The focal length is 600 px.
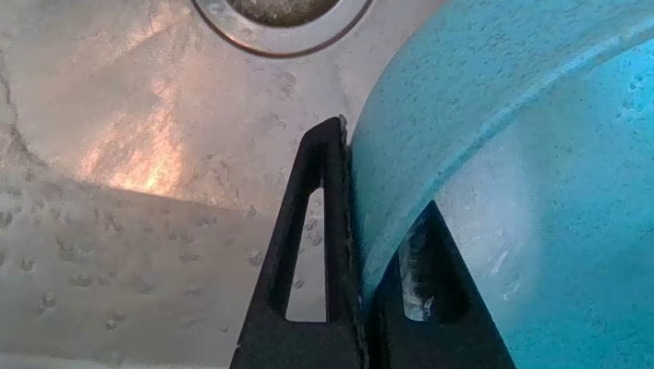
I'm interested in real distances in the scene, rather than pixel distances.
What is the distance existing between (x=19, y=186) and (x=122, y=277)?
0.247ft

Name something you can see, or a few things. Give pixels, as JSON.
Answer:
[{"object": "light blue bowl", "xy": [640, 197]}]

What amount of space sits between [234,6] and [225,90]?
45 millimetres

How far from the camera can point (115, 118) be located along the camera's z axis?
1.020ft

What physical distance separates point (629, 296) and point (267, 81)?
0.708ft

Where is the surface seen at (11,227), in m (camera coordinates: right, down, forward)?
(-0.165, 0.022, 0.304)

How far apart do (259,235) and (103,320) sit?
0.332 ft

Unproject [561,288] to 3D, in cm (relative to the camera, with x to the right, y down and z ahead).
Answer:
(7.2, 3.2, 19.1)

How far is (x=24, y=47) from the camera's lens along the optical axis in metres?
0.28

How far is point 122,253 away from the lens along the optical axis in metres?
0.33

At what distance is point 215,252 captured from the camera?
352 mm

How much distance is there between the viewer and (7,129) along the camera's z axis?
0.954ft

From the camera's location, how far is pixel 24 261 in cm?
31.1

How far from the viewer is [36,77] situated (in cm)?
28.9

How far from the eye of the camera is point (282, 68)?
1.113 ft
